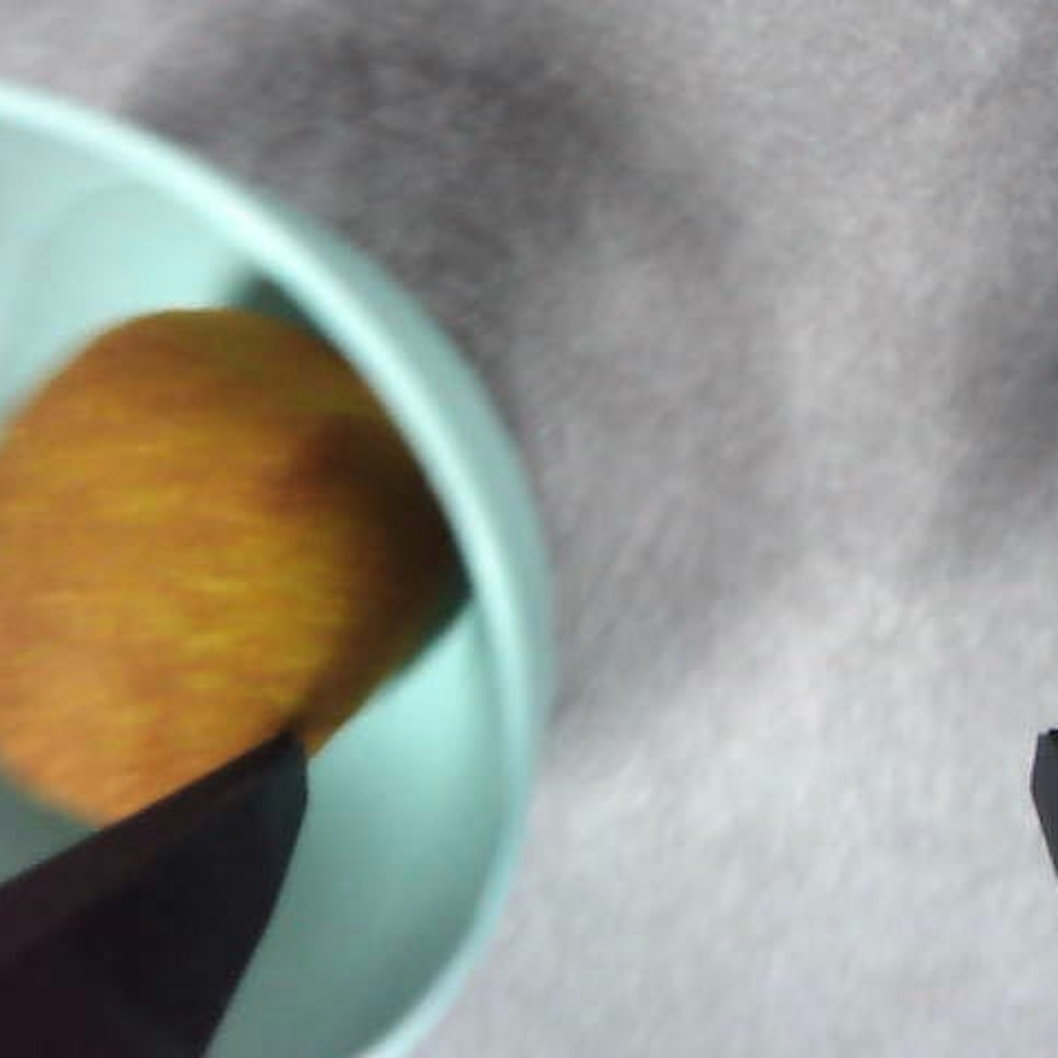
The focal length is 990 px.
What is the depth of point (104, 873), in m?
0.088
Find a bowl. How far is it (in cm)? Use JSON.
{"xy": [510, 642], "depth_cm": 9.5}
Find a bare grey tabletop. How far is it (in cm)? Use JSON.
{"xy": [895, 441], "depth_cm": 13.8}
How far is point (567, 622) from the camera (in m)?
0.154
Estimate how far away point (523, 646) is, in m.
0.096
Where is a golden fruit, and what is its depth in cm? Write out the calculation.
Pixel: (177, 552)
Edges: (24, 401), (325, 742)
Span in the image = √((325 - 24)² + (742 - 401)²) = 455 px
Real span ≈ 5.2 cm
Distance from the camera = focal length × real span / span in the image = 990 × 5.2 / 455 = 11.3 cm
